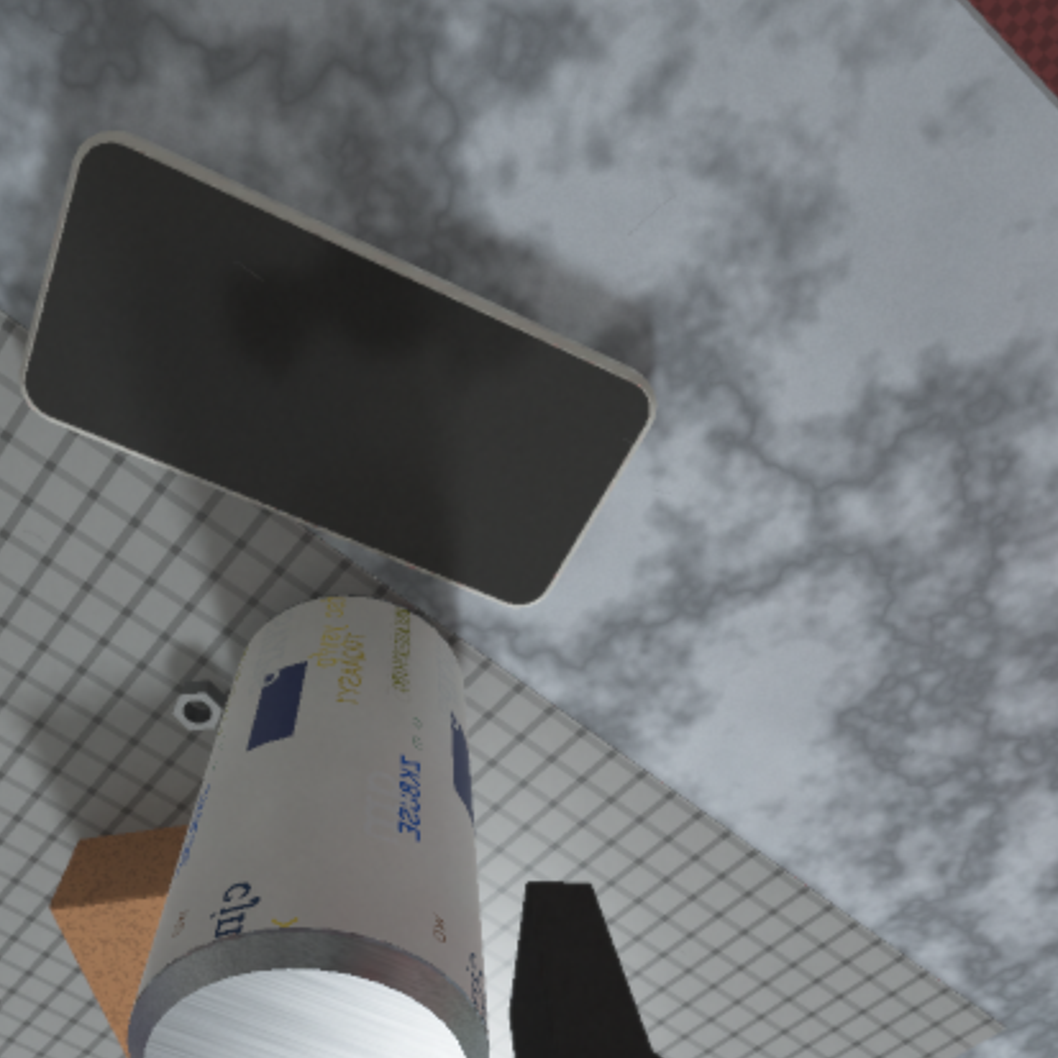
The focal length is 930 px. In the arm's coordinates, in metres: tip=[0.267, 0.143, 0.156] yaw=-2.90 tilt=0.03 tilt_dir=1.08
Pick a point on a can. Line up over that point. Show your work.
Can: at (324, 905)
Spot straight below the gripper: (339, 495)
Gap right in the image: about 0.006 m
Gap up in the image: about -0.031 m
Image right, in the arm's axes = (cos(yaw), sin(yaw)) = (cos(-2.90), sin(-2.90)) = (-0.971, -0.239)
Image up, in the arm's axes = (-sin(yaw), cos(yaw)) = (0.239, -0.971)
Move = gap right * image right + gap up * image up = 0.006 * (-0.971, -0.239) + (-0.031) * (0.239, -0.971) = (-0.013, 0.029) m
Goal = tip + move = (0.267, 0.143) + (-0.013, 0.029) = (0.254, 0.172) m
Distance to move = sqrt((-0.013)^2 + 0.029^2) = 0.032 m
Lined up before the move (within 0.02 m)? 0.032 >= 0.02, so no
